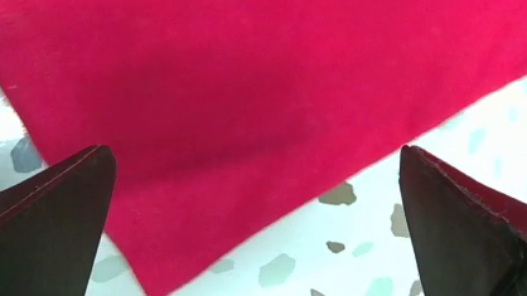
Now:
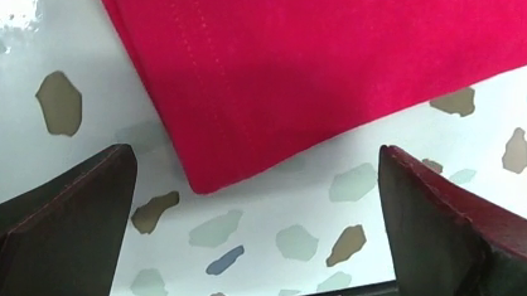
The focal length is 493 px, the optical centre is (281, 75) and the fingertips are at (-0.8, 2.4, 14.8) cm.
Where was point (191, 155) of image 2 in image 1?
[147, 272]
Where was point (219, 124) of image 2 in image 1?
[163, 247]
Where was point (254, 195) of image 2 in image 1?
[200, 294]
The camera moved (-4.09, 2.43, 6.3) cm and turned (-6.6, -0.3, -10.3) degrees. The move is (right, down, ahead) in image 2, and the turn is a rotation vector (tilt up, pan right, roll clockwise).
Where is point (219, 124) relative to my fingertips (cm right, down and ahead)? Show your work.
In image 1: (163, 247)
Lens distortion: small
Corrected for the turn = (163, 247) rotated by (6.6, 0.3, 10.3) degrees = (146, 163)
Shift in x = 146 - 219 = -73 px
Pixels from centre = 146 - 281 = -135 px
Depth = (focal length · move right - pixels from centre · move ahead) / shift = (493 · (-4.09) - (-135) · 6.3) / (-73) = (-2016.37 - (-850.5)) / (-73) = -1165.87 / (-73) = 16.0 cm
Right of the camera = (x - centre x) · depth / focal length = (219 - 281) · 16.0 / 493 = -2.0 cm
Down from the camera = (y - centre y) · depth / focal length = (124 - 75) · 16.0 / 493 = 1.6 cm
Offset = (right, down, depth) - fingertips = (-2.0, 1.6, 16.0) - (-0.8, 2.4, 14.8) = (-1.2, -0.8, 1.2) cm
Would the fingertips close on that exact spot? maybe
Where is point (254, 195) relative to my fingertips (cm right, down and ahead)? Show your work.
In image 1: (200, 294)
Lens distortion: small
Corrected for the turn = (200, 294) rotated by (6.6, 0.3, 10.3) degrees = (175, 212)
Shift in x = 175 - 254 = -79 px
Pixels from centre = 175 - 281 = -106 px
Depth = (focal length · move right - pixels from centre · move ahead) / shift = (493 · (-4.09) - (-106) · 6.3) / (-79) = (-2016.37 - (-667.8)) / (-79) = -1348.57 / (-79) = 17.1 cm
Right of the camera = (x - centre x) · depth / focal length = (254 - 281) · 17.1 / 493 = -0.9 cm
Down from the camera = (y - centre y) · depth / focal length = (195 - 75) · 17.1 / 493 = 4.2 cm
Offset = (right, down, depth) - fingertips = (-0.9, 4.2, 17.1) - (-0.8, 2.4, 14.8) = (-0.1, 1.8, 2.3) cm
Would the fingertips close on that exact spot? no
